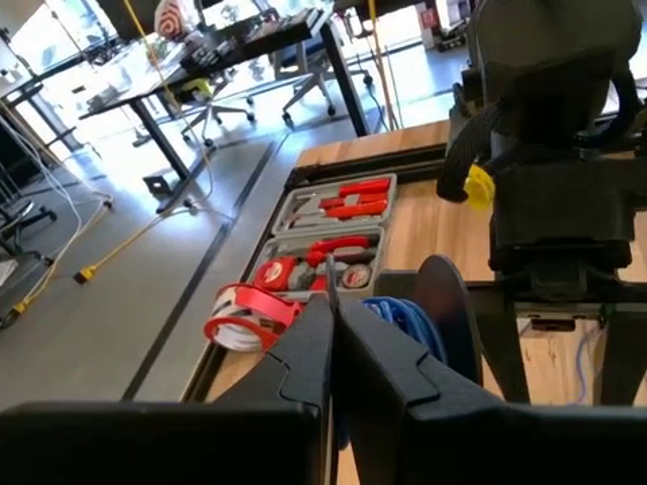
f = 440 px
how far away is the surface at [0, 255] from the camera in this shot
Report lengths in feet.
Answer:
11.6
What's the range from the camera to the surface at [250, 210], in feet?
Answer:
9.0
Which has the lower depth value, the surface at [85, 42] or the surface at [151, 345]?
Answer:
surface at [151, 345]
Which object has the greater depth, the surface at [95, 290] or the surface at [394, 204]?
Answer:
surface at [95, 290]
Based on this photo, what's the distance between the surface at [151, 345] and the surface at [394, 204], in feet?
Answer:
5.8
